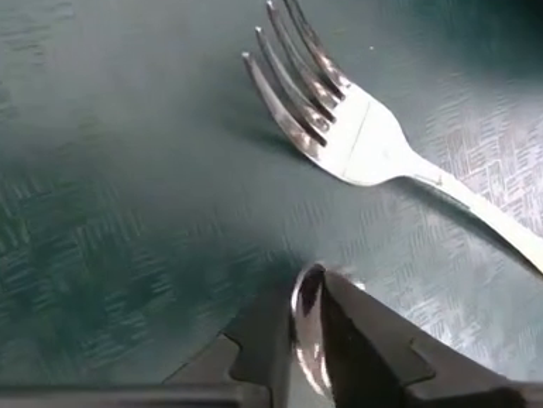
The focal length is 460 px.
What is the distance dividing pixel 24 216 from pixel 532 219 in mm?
168

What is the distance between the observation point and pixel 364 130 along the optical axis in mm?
127

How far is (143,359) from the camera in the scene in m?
0.107

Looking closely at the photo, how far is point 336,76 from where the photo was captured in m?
0.122

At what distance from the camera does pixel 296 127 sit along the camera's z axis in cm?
11.9

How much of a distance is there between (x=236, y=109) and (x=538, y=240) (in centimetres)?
12.3

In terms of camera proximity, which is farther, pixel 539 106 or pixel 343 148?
pixel 539 106

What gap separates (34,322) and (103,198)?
3.0cm

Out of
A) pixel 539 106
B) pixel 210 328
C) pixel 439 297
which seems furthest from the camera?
pixel 539 106

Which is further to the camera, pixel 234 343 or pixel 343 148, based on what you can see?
pixel 343 148

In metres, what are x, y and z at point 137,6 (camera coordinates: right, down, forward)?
(-0.031, -0.045, 0.105)

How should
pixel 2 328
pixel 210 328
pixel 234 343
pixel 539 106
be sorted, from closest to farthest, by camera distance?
pixel 234 343
pixel 2 328
pixel 210 328
pixel 539 106

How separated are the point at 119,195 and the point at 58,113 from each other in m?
0.022

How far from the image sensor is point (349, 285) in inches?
3.86

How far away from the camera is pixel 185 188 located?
0.111 meters

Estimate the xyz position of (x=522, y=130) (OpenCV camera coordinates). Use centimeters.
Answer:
(9.0, -2.6, 16.6)

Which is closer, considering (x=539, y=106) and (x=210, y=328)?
(x=210, y=328)

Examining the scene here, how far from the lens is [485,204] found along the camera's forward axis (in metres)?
0.151

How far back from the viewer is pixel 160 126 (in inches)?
4.26

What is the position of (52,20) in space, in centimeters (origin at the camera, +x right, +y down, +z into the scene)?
(-4.7, -3.9, 9.7)

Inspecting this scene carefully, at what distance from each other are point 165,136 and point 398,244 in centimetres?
7.7

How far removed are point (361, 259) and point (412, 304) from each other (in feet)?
0.084

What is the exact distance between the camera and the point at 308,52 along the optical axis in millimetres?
121
